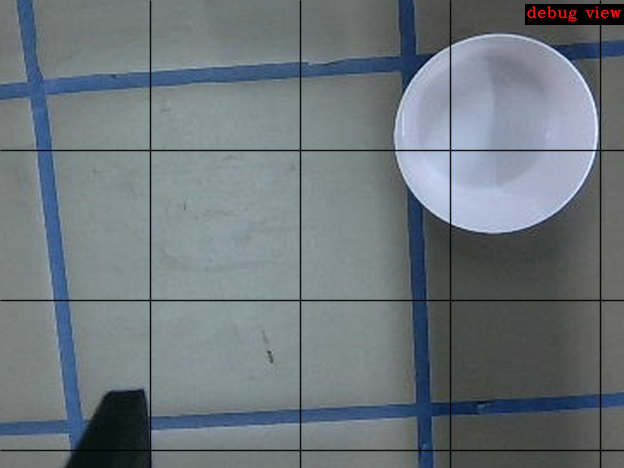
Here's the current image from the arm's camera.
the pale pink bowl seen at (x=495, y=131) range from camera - 0.48 m
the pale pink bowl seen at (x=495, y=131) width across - 0.12 m
